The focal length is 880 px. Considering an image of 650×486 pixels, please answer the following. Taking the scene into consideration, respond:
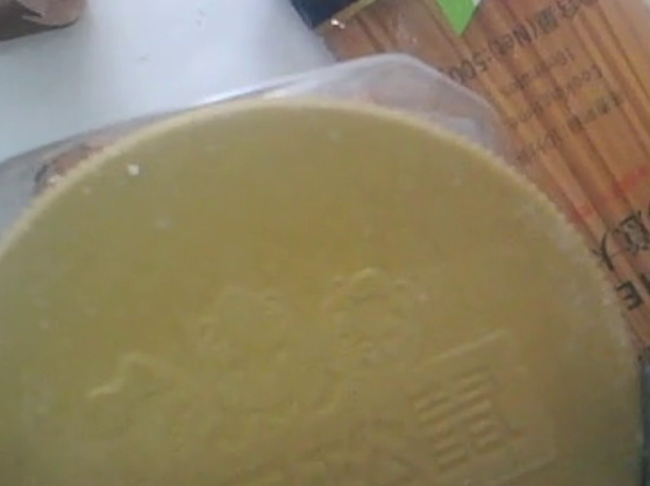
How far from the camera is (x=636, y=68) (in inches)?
9.73

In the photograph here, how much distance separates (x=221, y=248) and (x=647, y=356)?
191 millimetres

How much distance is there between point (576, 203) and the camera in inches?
9.69

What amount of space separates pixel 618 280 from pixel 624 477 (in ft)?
0.484

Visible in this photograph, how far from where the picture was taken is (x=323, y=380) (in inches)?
3.77

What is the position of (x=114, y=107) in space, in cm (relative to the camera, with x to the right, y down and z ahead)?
(-6.4, -4.1, 26.2)

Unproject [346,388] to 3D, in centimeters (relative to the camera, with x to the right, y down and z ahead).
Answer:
(0.2, 1.6, 9.6)

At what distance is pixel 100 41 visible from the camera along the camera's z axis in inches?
10.23

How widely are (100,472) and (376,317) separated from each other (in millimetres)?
34

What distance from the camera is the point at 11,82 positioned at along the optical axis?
0.852ft

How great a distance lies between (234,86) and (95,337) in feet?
0.597

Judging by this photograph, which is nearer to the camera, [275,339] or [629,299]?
[275,339]

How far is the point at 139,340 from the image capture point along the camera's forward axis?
92 millimetres

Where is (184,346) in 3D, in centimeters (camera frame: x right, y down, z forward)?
(-1.5, 1.1, 9.3)

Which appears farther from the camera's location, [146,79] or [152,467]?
[146,79]

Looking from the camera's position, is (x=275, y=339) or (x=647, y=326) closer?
(x=275, y=339)

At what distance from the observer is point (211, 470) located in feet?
0.310

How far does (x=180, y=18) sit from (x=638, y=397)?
0.191m

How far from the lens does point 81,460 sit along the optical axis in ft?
0.304

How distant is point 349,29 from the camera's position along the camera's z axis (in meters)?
0.242
